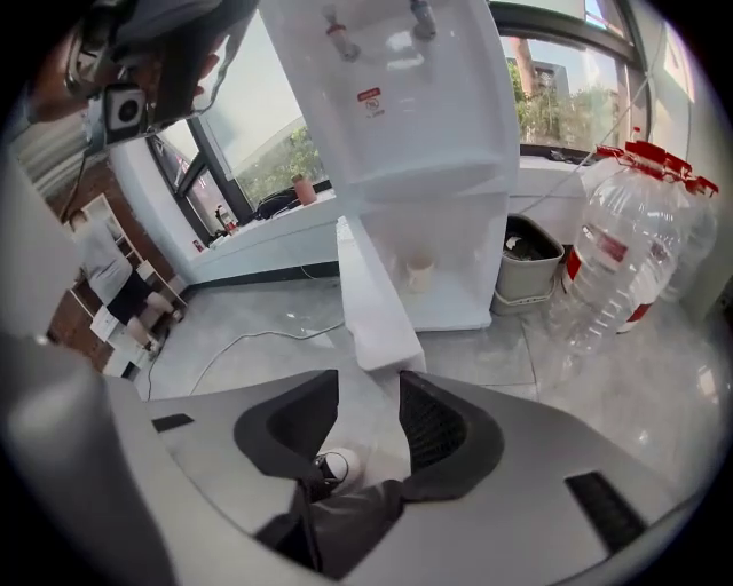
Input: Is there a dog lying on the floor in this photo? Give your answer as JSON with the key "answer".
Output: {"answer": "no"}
Input: how much further back is pixel x=318, y=293 compared to pixel x=349, y=412
Output: 393 mm.
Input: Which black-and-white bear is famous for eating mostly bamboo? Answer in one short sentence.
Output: The giant panda eats mostly bamboo.
Input: Compute the depth of pixel x=258, y=151 in camera coordinates.
Output: 799 mm.
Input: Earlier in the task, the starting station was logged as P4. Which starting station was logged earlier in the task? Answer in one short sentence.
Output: The starting station was logged as P4.
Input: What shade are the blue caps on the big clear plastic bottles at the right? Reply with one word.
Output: Red
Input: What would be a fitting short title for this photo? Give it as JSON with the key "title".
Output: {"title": "Gripper in Front of a Water Dispenser"}
Input: What's the distance from my viewpoint to the point @ x=459, y=300?
Output: 435 mm.
